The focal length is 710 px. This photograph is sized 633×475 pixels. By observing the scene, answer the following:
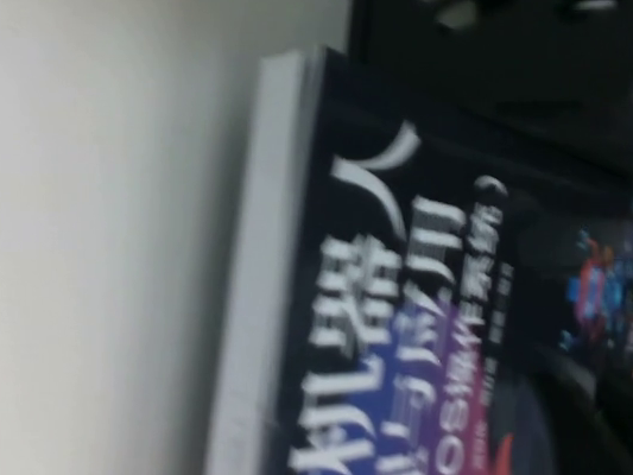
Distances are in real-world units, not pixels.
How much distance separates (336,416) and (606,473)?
0.120 metres

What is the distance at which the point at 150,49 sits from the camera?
195 mm

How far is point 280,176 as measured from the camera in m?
0.180

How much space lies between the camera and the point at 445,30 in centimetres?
21.6

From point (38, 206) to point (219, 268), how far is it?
0.058m

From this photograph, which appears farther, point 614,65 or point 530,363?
point 530,363

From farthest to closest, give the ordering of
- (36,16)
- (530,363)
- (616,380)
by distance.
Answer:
1. (530,363)
2. (36,16)
3. (616,380)

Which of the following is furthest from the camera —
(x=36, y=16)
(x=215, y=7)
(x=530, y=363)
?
(x=530, y=363)

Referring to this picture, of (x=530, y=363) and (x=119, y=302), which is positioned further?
(x=530, y=363)

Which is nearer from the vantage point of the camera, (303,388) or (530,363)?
(303,388)

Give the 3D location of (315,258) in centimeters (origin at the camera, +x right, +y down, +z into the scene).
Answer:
(0.0, 0.5, 18.4)

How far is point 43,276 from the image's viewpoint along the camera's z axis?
176 millimetres

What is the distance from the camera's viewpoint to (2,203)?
168mm

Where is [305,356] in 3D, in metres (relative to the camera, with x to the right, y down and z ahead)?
(-0.003, 0.031, 0.185)

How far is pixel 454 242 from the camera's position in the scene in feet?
0.753

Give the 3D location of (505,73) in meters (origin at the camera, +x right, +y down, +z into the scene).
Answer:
(0.053, -0.046, 0.205)

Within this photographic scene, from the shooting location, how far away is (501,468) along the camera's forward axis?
26.5 centimetres

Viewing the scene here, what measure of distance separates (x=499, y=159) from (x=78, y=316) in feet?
0.476

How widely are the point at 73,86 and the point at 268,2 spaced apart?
73 millimetres

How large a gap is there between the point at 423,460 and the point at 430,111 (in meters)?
0.108

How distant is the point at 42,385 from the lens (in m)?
0.177

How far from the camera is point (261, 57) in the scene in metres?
0.223

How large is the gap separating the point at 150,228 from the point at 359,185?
5.9 centimetres
